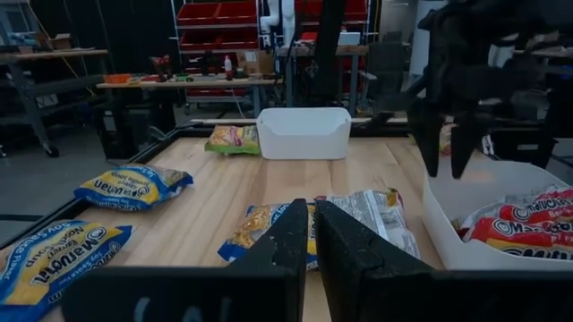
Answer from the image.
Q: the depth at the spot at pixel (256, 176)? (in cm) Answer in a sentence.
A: It's about 54.9 cm away.
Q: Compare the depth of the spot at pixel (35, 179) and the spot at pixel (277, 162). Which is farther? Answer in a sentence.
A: That would be the spot at pixel (35, 179).
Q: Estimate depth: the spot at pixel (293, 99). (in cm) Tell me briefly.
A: Approximately 288.6 cm.
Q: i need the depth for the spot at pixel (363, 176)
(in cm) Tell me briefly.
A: Maybe 54.1 cm.
